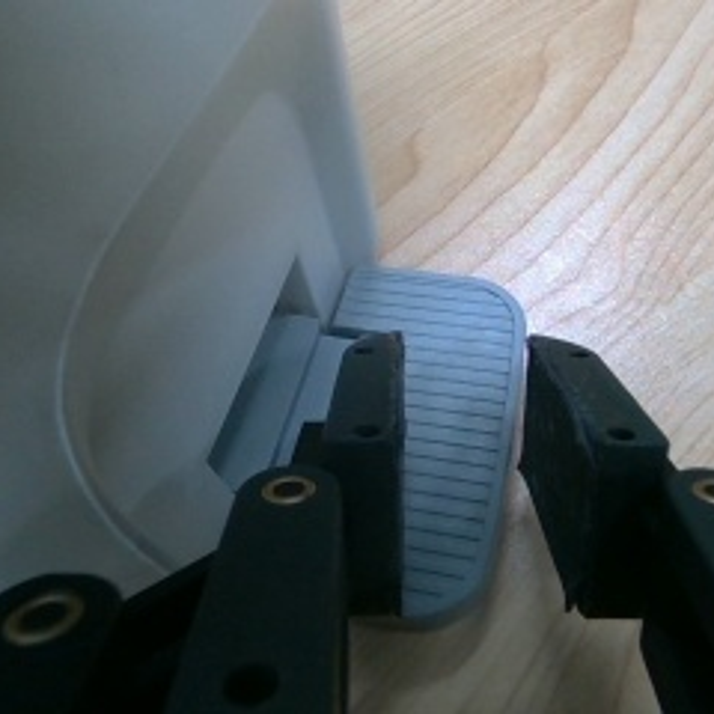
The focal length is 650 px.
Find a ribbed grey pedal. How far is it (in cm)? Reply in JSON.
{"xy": [456, 316], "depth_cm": 11.7}
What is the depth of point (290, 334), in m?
0.111
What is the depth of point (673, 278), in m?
0.138
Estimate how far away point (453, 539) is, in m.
0.097
